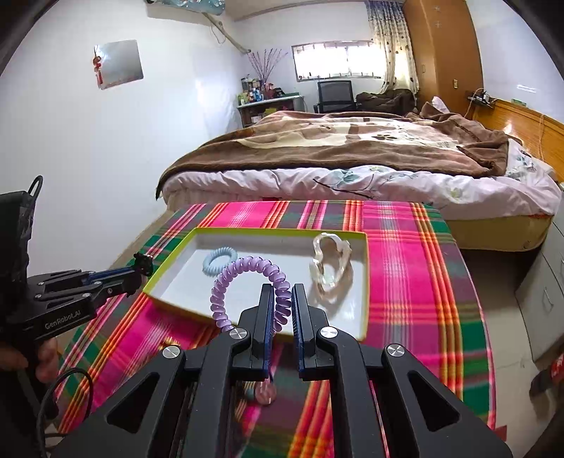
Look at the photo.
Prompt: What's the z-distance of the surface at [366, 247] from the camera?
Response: 25.5 centimeters

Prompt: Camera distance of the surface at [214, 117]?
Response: 195.6 centimeters

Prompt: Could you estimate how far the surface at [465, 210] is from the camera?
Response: 49.4 centimeters

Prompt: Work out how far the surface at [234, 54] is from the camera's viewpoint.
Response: 203.5 centimeters

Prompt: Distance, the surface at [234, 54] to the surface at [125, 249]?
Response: 264.6 centimeters

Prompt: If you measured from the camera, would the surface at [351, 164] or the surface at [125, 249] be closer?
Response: the surface at [351, 164]

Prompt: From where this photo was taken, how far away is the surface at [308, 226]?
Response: 36.2 centimeters

